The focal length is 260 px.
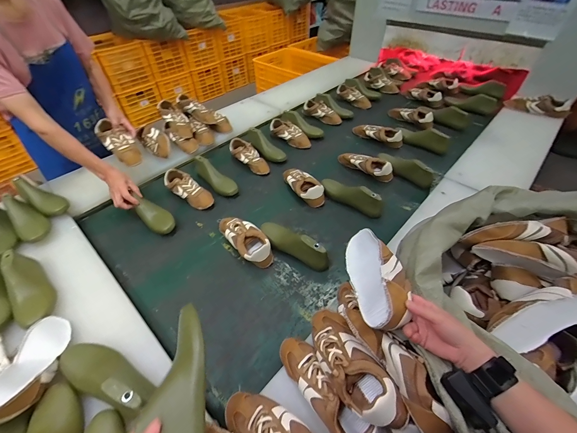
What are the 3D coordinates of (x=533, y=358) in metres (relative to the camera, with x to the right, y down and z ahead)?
(0.433, 0.251, 0.468)

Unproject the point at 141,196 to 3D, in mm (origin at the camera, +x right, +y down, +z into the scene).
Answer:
(-502, -68, 905)

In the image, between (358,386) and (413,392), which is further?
(358,386)

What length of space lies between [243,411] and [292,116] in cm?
115.4

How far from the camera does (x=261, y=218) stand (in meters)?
0.905

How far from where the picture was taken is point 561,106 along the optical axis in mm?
1374

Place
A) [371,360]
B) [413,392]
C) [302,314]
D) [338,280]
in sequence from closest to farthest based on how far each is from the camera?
[413,392] < [371,360] < [302,314] < [338,280]

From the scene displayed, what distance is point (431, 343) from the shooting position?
1.412 ft

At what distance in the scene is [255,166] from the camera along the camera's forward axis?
1.070 meters

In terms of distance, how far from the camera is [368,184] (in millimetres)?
1086

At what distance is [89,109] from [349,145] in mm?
1098

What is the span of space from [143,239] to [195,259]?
214mm

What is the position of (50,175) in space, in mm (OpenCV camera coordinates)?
(-981, -170, 1094)

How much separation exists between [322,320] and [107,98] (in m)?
1.147

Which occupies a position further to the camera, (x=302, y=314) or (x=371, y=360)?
(x=302, y=314)

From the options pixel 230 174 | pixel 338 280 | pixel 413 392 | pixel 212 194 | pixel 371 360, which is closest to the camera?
pixel 413 392

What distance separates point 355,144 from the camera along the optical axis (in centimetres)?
124.9

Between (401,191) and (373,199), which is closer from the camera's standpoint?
(373,199)

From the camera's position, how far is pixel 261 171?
42.20 inches

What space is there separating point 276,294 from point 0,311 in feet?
2.165

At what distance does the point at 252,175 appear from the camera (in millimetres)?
1071

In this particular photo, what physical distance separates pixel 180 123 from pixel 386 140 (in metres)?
0.908

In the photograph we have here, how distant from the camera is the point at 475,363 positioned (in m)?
0.392
